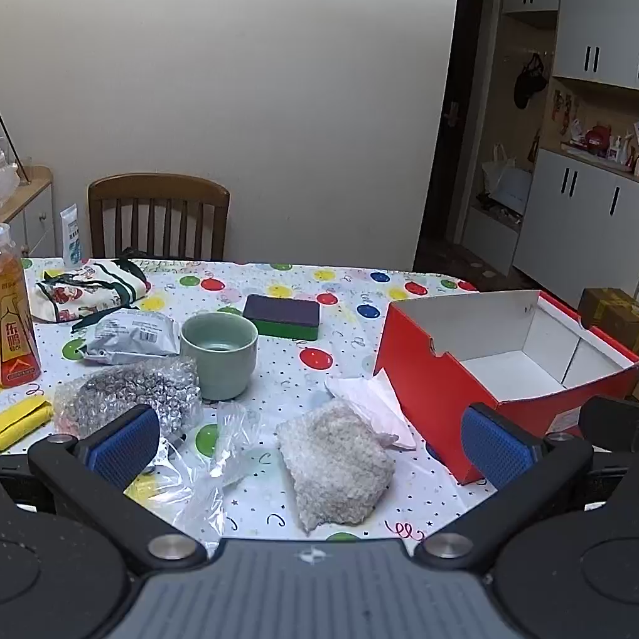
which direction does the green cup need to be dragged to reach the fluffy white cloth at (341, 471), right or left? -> right
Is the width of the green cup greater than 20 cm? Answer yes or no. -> no
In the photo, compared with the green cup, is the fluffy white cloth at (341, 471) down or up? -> down
